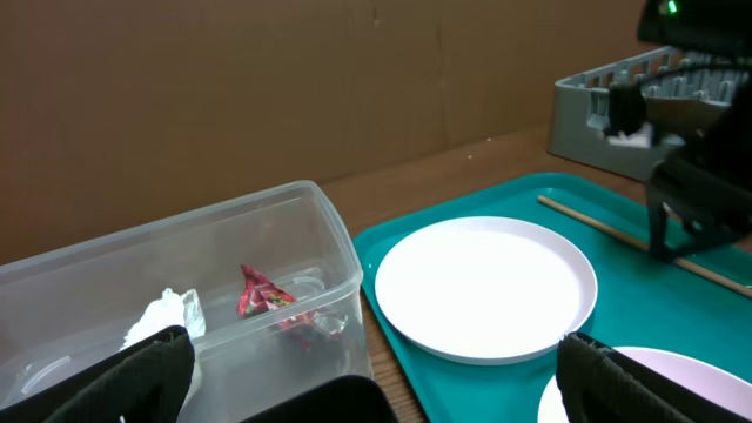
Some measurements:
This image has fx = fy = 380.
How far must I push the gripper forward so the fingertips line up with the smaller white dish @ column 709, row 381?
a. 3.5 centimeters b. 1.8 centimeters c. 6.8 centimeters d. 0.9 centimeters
c
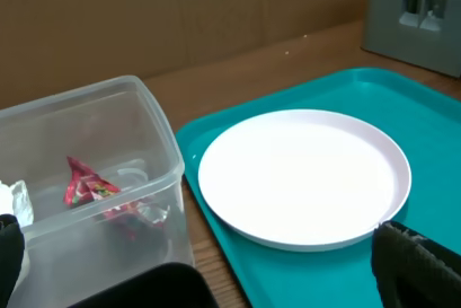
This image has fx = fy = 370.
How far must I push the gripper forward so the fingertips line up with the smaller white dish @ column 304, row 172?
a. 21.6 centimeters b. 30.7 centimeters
a
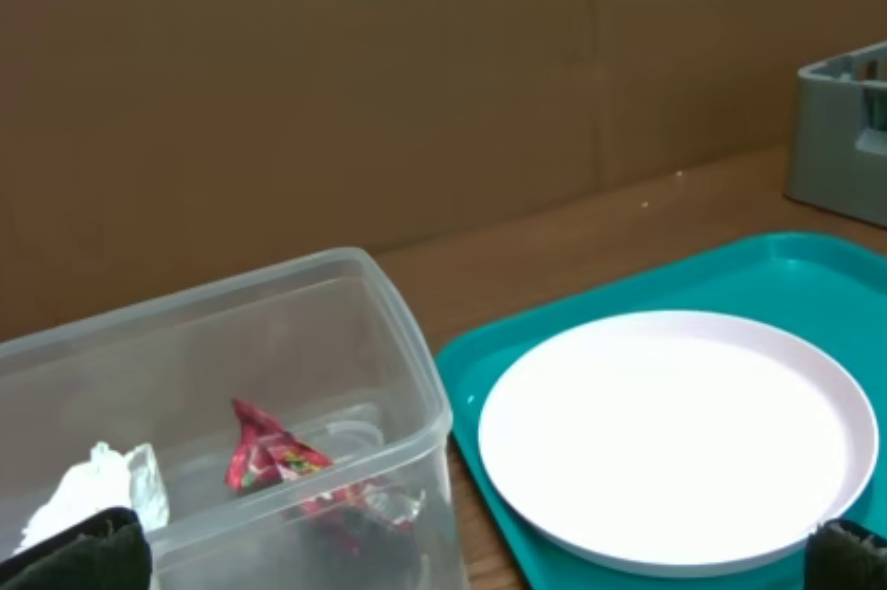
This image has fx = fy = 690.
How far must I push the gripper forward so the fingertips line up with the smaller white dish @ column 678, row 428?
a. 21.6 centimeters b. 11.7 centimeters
a
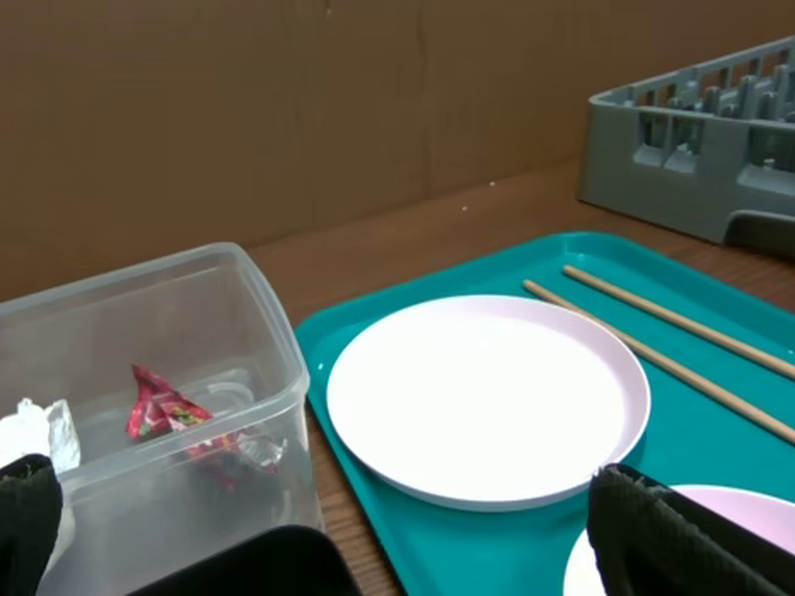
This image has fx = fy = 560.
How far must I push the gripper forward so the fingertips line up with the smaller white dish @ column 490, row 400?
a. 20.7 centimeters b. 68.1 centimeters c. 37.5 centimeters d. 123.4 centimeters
a
